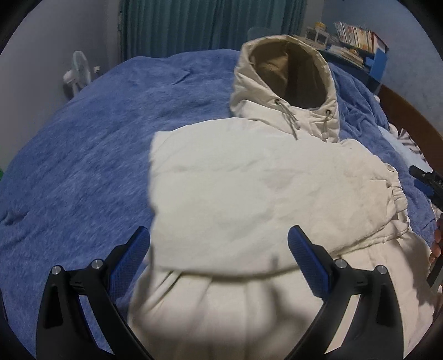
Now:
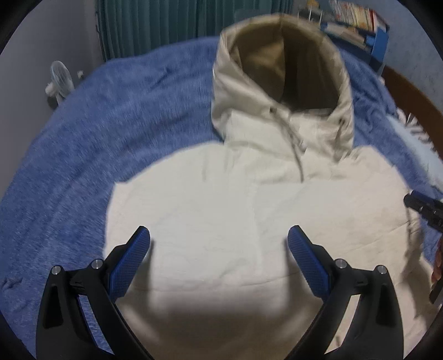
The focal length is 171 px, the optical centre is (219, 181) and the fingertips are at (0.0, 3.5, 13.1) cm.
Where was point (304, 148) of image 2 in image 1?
[299, 126]
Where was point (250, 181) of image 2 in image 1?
[260, 137]
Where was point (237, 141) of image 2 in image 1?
[250, 118]
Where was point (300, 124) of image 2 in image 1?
[297, 111]
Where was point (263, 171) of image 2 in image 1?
[269, 134]
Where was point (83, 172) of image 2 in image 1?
[118, 128]
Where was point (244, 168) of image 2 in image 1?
[257, 130]
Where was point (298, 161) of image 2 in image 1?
[294, 132]
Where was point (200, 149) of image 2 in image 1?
[222, 120]
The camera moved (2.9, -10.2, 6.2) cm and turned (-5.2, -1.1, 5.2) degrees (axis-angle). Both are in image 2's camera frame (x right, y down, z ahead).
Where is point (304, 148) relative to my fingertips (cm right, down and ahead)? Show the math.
Match in image 1: (299, 126)
Lens distortion: too large to triangulate
Estimated depth ≈ 22.1 cm
Right of the camera ≈ 12.2 cm
Down from the camera ≈ -4.8 cm
From the fingertips = (right, down, depth) - fingertips = (12.2, -4.8, 22.1) - (0.0, 3.5, 13.1) = (12.2, -8.3, 9.0) cm
If I closed now, would that point be between the fingertips? no
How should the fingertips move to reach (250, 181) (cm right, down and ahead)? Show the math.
Match in image 1: (260, 137)
Lens distortion: small
Corrected for the turn = (260, 137) rotated by (5.2, 1.1, -5.2) degrees = (260, 116)
Disparity in y = 116 - 181 = -65 px
Pixels from centre = 116 - 181 = -65 px
Depth = (focal length × move down - pixels from centre × move ahead) / disparity = (171 × (-10.2) - (-65) × 6.2) / (-65) = (-1744.2 - (-403)) / (-65) = -1341.2 / (-65) = 20.6 cm
Right of the camera = (x - centre x) × depth / focal length = (250 - 219) × 20.6 / 171 = 3.7 cm
Down from the camera = (y - centre y) × depth / focal length = (181 - 181) × 20.6 / 171 = 0.0 cm
From the fingertips = (right, down, depth) - fingertips = (3.7, 0.0, 20.6) - (0.0, 3.5, 13.1) = (3.7, -3.5, 7.5) cm
If I closed now, would that point be between the fingertips? no
